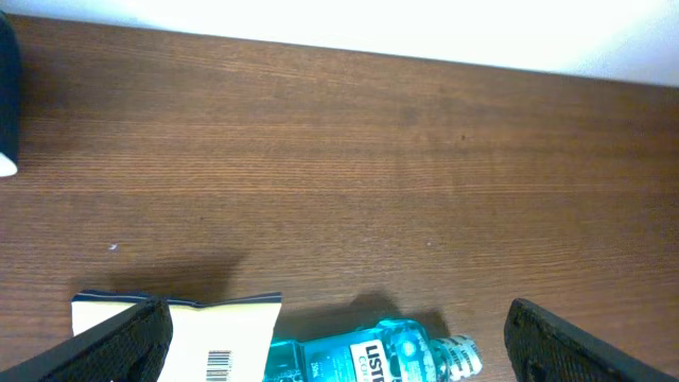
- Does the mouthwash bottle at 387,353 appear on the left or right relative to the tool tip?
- right
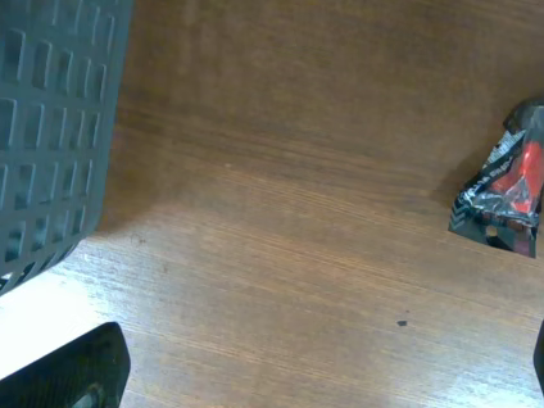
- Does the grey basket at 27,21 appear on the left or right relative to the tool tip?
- left
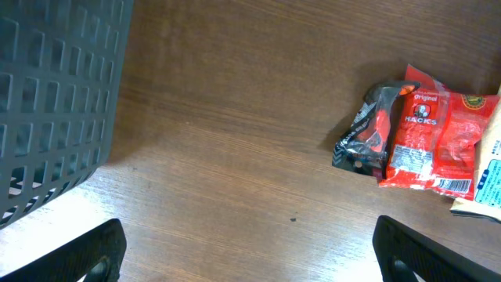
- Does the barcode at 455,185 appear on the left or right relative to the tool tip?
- right
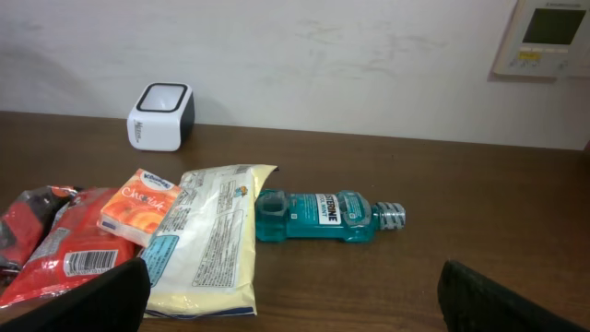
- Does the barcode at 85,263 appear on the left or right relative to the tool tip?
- left
